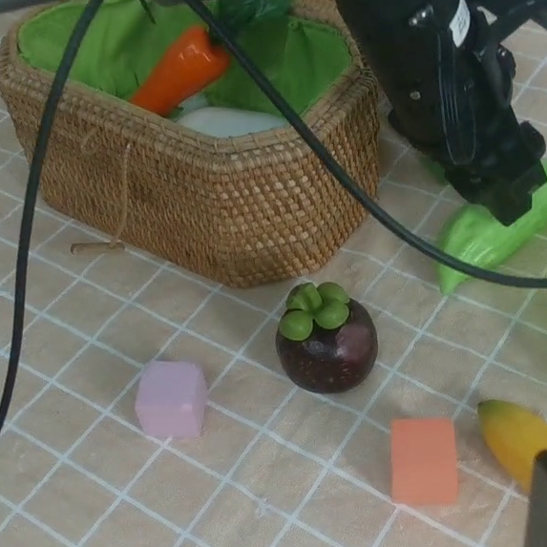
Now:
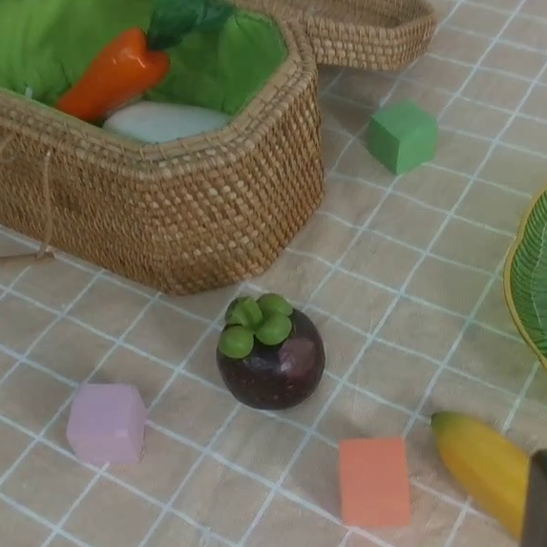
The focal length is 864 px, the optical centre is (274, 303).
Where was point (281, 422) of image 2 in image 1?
[334, 406]
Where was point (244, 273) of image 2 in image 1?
[301, 269]
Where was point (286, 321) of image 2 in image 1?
[344, 308]
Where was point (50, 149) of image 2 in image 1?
[130, 142]
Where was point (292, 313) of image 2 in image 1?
[349, 302]
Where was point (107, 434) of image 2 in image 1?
[172, 408]
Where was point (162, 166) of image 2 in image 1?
[234, 159]
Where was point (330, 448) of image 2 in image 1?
[380, 431]
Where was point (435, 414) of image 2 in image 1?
[481, 404]
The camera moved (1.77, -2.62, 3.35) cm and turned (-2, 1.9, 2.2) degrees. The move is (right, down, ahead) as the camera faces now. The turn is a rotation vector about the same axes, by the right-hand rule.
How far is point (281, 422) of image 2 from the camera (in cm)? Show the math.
Same point in image 1: (334, 406)
Lens distortion: small
Corrected for the turn = (334, 406) rotated by (2, -1.9, -2.2) degrees = (308, 374)
Disparity in y = 374 - 422 = -48 px
Pixels from centre = 374 - 303 = 71 px
Depth = (focal length × move down - pixels from centre × move ahead) / disparity = (864 × (-2.62) - 71 × 3.35) / (-48) = (-2263.68 - 237.85) / (-48) = -2501.53 / (-48) = 52.1 cm
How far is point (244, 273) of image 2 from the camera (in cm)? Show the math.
Same point in image 1: (301, 269)
Lens distortion: small
Corrected for the turn = (301, 269) rotated by (2, -1.9, -2.2) degrees = (270, 238)
Disparity in y = 238 - 273 = -35 px
Pixels from centre = 238 - 303 = -65 px
Depth = (focal length × move down - pixels from centre × move ahead) / disparity = (864 × (-2.62) - (-65) × 3.35) / (-35) = (-2263.68 - (-217.75)) / (-35) = -2045.93 / (-35) = 58.5 cm
